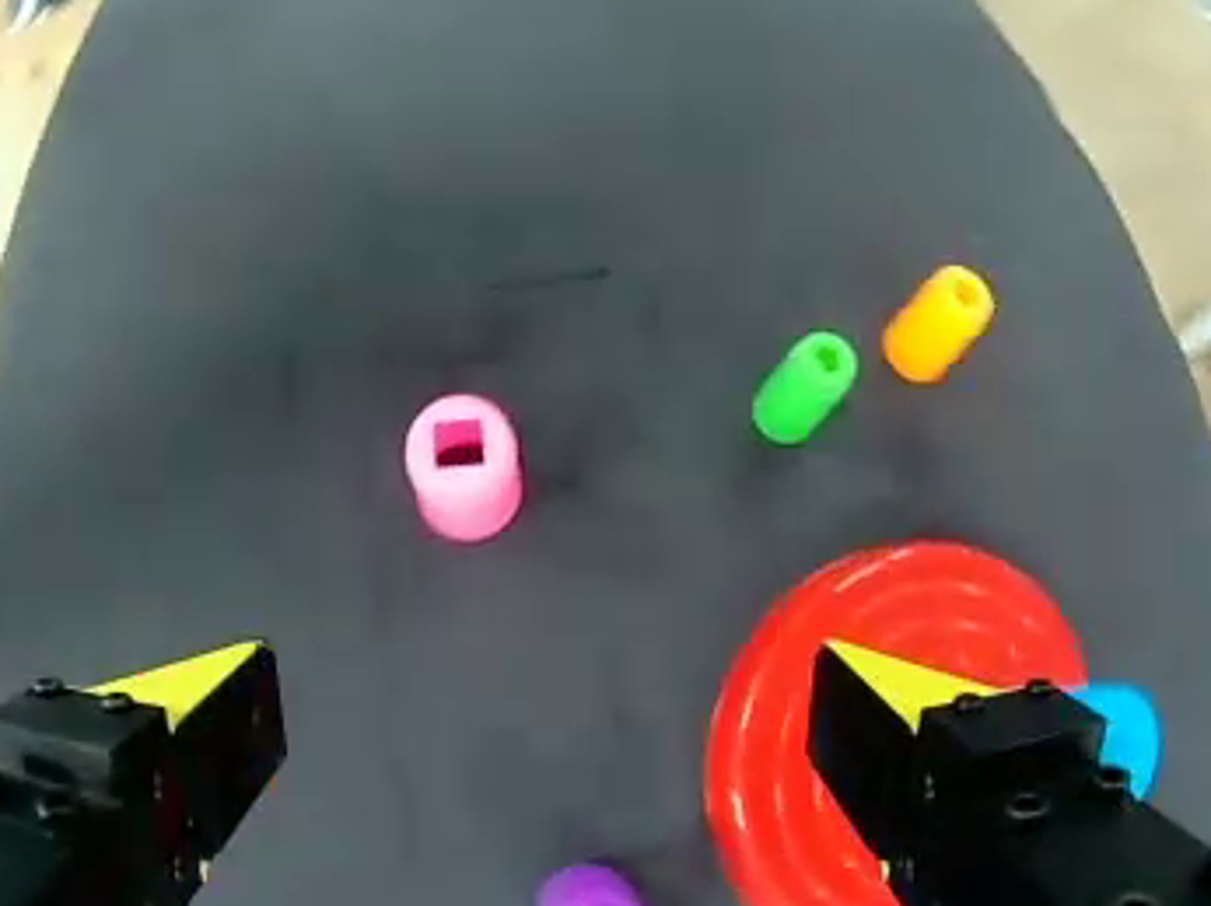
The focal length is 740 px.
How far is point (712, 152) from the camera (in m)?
0.360
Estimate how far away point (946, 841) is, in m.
0.064
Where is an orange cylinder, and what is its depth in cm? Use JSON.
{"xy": [950, 306], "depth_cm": 27.7}
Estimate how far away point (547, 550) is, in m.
0.280
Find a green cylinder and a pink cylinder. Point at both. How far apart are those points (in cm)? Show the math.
Green cylinder: pixel (810, 383), depth ~ 26.1 cm
Pink cylinder: pixel (460, 453), depth ~ 26.3 cm
Difference in the image plane ~ 12.9 cm
Depth difference = 26.3 - 26.1 = 0.2 cm
Total distance = sqrt(difference in the image plane**2 + depth difference**2) = sqrt(12.9**2 + 0.2**2) = 12.9 cm
